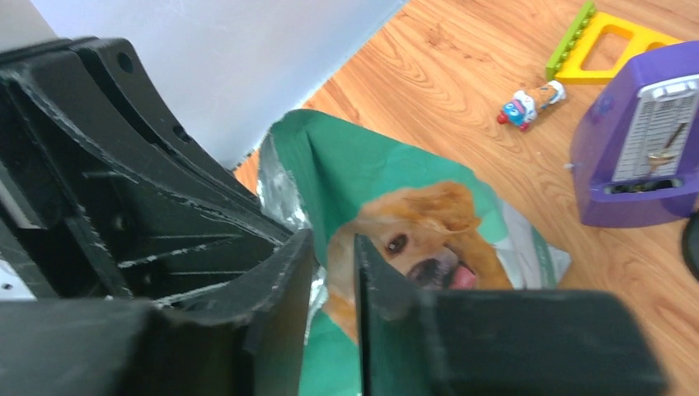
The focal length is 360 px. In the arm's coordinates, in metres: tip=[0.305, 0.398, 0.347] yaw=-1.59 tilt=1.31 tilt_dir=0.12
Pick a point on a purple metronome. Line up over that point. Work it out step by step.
Purple metronome: pixel (634, 148)
Where the gripper would land: (473, 307)
Offset right in the picture ≈ 0.160 m
Offset up in the picture ≈ 0.101 m
Picture right, in the arm's axes = (cos(yaw), sin(yaw)) = (cos(-1.59), sin(-1.59)) = (-0.019, -1.000)
Picture up, in the arm's axes = (-sin(yaw), cos(yaw)) = (1.000, -0.019)
Move = offset right * picture right + offset up * picture up = 0.160 * (-0.019, -1.000) + 0.101 * (1.000, -0.019) = (0.098, -0.162) m
Goal = tip + move = (0.305, 0.398) + (0.098, -0.162) = (0.403, 0.236) m
Length of the move = sqrt(0.098^2 + (-0.162)^2) = 0.189 m
Lined up before the move (within 0.02 m)? 0.189 >= 0.02, so no
